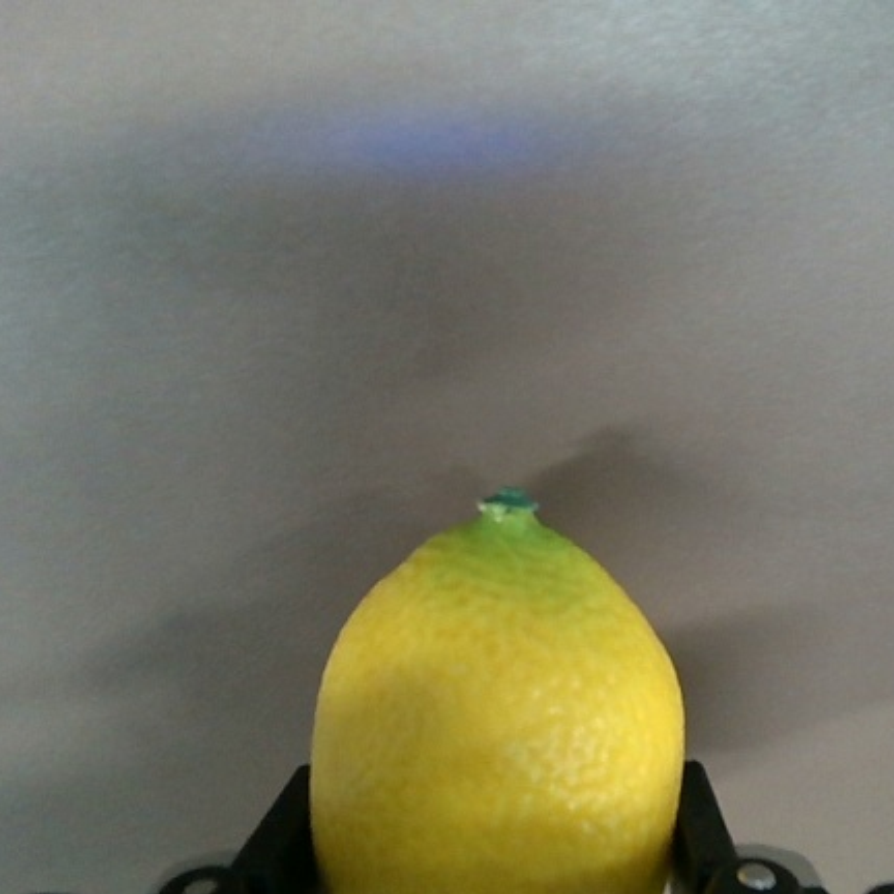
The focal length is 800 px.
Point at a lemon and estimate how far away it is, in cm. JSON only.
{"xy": [495, 760], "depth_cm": 11.3}
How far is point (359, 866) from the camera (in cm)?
11.8
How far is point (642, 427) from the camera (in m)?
0.147
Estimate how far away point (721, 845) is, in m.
0.123
